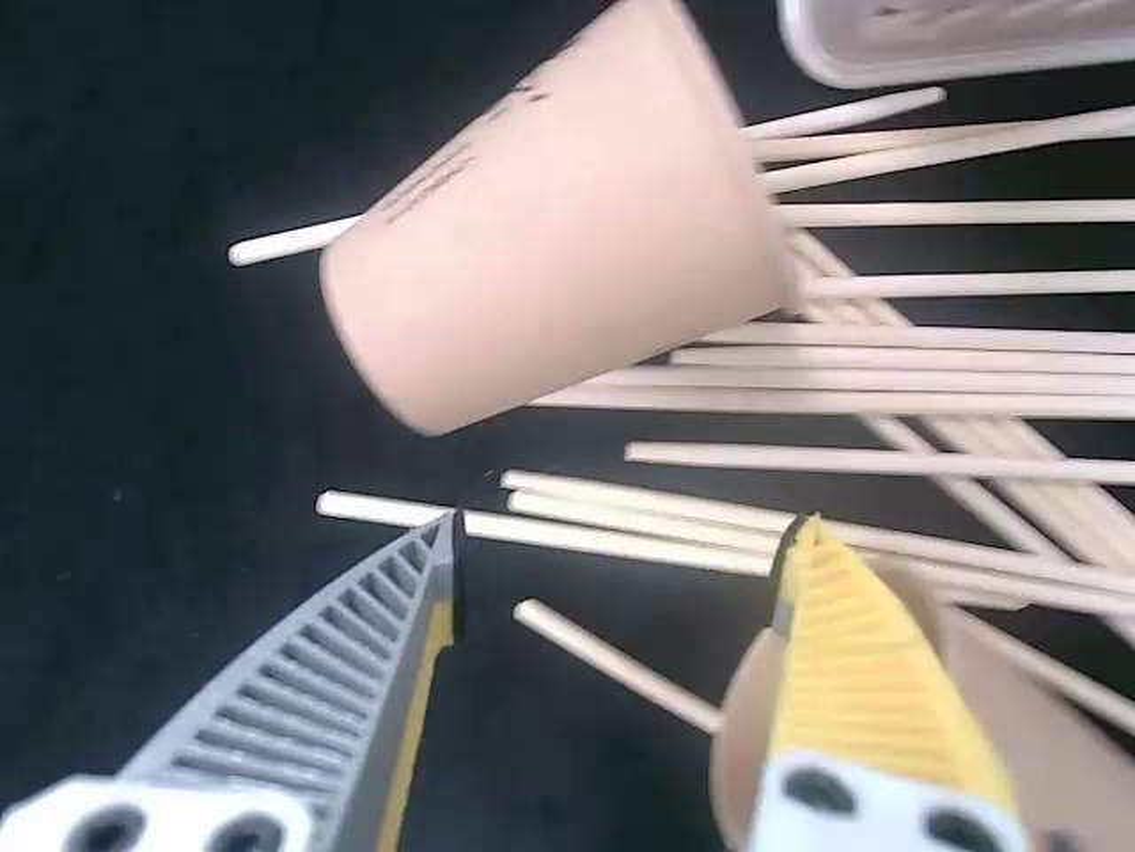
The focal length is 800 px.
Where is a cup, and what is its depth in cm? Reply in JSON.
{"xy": [550, 231], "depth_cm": 15.8}
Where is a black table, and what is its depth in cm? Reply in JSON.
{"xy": [160, 444], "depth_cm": 22.5}
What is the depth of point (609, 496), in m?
0.219
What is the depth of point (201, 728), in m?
0.083
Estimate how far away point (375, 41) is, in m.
0.221
